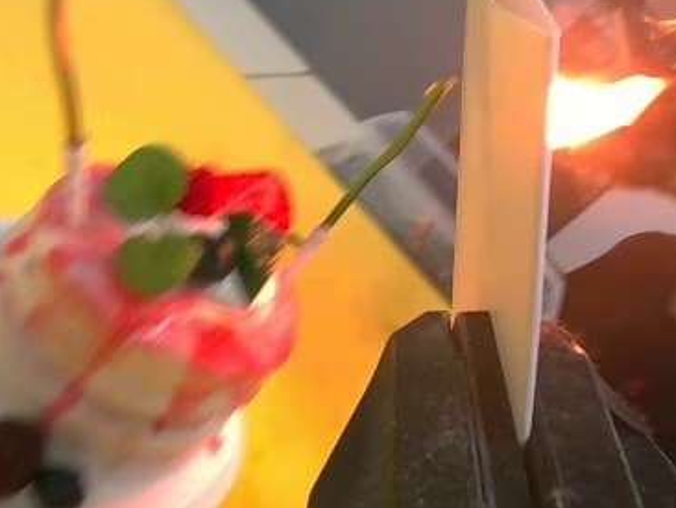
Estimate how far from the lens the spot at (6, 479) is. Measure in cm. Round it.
Roughly 18 cm
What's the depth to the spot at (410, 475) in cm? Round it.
Roughly 6 cm
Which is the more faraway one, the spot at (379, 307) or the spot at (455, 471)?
The spot at (379, 307)
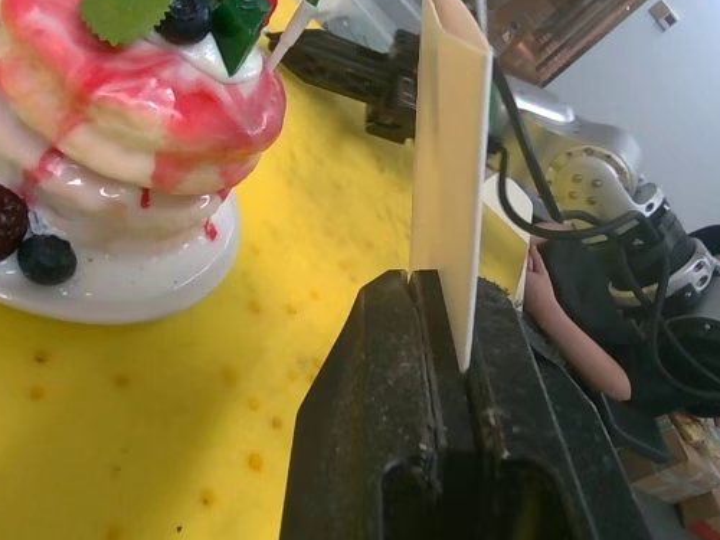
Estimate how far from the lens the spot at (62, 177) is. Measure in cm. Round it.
Roughly 14 cm
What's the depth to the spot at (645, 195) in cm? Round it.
Roughly 36 cm
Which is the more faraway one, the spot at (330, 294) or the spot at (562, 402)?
The spot at (330, 294)
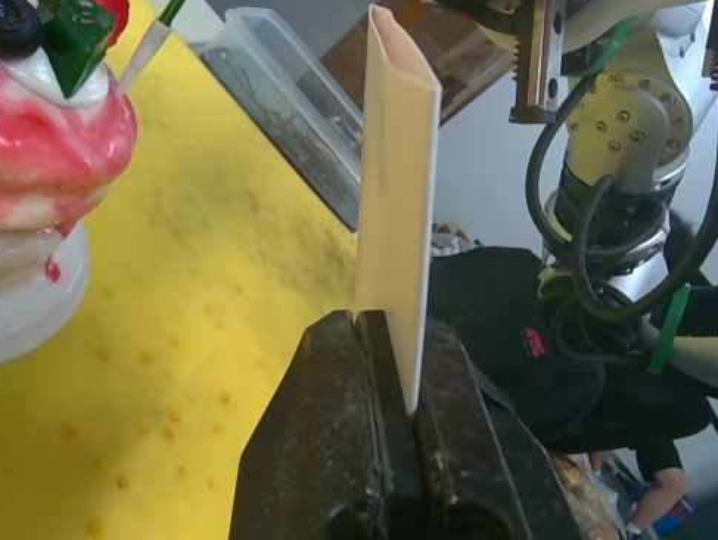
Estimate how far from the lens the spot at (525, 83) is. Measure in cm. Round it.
Roughly 18 cm
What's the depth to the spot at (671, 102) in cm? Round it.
Roughly 27 cm
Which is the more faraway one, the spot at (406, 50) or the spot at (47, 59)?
The spot at (47, 59)
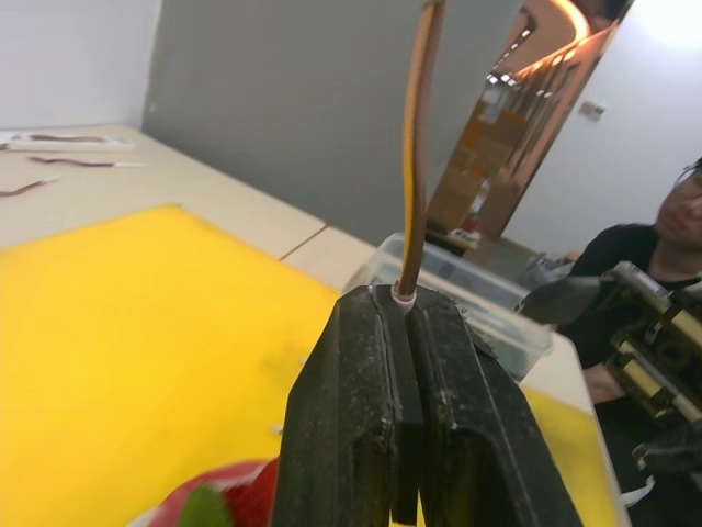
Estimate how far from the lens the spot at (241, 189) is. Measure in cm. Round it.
Roughly 65 cm
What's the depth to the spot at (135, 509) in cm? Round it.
Roughly 20 cm
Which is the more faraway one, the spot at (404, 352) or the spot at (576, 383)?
The spot at (576, 383)
